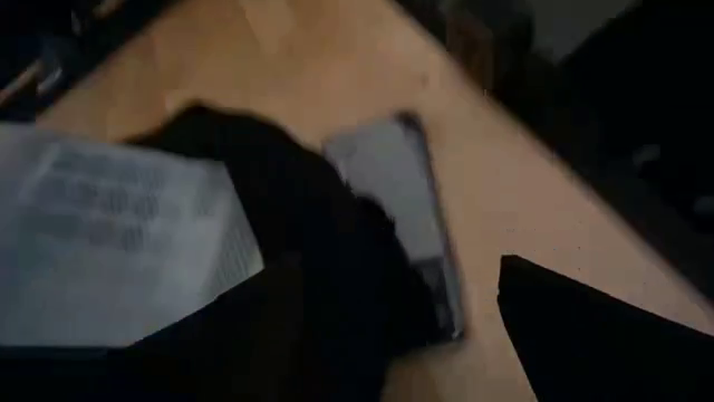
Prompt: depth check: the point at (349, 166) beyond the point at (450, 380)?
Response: yep

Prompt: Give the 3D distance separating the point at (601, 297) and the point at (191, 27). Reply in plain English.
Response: The point at (601, 297) and the point at (191, 27) sit about 20.5 inches from each other.

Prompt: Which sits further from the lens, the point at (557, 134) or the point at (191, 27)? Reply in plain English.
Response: Of the point at (191, 27) and the point at (557, 134), the more distant from the viewpoint is the point at (191, 27).

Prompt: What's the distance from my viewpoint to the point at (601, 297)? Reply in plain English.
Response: Seen from the camera, the point at (601, 297) lies at a depth of 2.8 inches.

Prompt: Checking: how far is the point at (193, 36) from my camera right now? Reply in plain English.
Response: The point at (193, 36) lies at roughly 17.3 inches from the camera.

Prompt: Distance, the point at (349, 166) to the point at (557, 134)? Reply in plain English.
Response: The distance from the point at (349, 166) to the point at (557, 134) is 5.2 inches.

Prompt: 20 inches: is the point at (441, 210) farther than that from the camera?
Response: nope

